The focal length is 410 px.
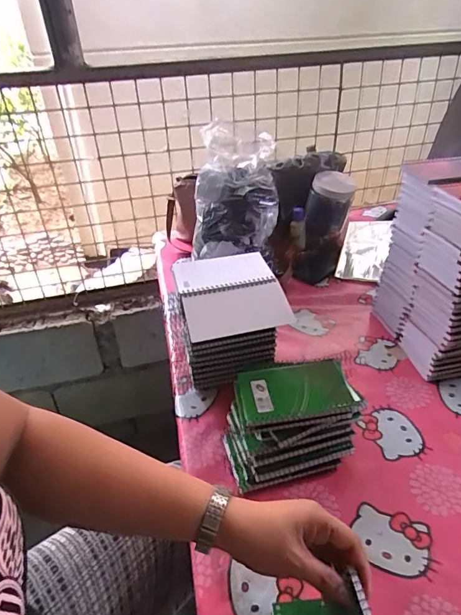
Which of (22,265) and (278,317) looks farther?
(22,265)

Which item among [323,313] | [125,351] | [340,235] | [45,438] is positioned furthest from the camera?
[125,351]

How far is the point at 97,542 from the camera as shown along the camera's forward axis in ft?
1.61

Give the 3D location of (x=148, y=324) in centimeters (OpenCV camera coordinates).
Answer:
(-23.2, 4.6, 116.3)

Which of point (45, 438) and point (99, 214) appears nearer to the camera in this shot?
point (45, 438)

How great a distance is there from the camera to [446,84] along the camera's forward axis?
1.04 m

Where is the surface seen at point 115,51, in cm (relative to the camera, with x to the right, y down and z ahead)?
(-59.7, -132.5, 209.2)

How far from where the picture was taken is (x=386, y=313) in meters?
0.74

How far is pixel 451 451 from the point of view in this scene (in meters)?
0.54

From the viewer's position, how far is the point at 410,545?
1.491ft

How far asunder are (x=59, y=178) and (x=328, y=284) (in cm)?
66.3

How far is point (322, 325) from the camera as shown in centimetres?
74.3

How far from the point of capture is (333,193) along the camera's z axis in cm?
88.6

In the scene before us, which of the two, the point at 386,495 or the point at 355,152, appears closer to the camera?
the point at 386,495

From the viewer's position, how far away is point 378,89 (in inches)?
39.52

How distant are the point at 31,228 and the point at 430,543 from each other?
99.8cm

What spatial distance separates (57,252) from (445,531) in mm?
981

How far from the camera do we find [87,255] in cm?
107.1

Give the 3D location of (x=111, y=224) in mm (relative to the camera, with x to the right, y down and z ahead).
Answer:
(-304, -214, 1046)

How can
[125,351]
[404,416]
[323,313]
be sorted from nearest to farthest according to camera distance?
1. [404,416]
2. [323,313]
3. [125,351]

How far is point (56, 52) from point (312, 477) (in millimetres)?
866

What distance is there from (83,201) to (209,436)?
2.282 feet

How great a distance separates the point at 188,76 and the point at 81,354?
0.78 m
